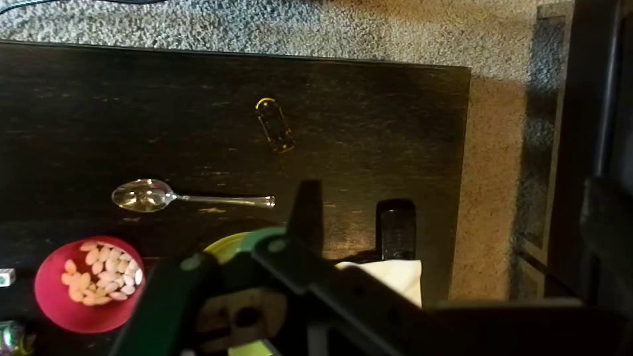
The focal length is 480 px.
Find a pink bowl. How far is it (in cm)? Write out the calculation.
Pixel: (79, 318)
Edge pixels: (81, 239), (100, 333)
Size in pixels = √((100 - 81)² + (333 - 239)²) = 96 px
Actual size ≈ 12.1 cm
Depth = focal length × actual size / size in pixels = 480 × 12.1 / 96 = 60.5 cm
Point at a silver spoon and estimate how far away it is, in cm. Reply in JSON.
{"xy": [221, 200], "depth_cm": 64.0}
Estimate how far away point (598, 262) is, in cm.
89.9
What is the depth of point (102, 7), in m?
0.950
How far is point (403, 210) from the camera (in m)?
0.680
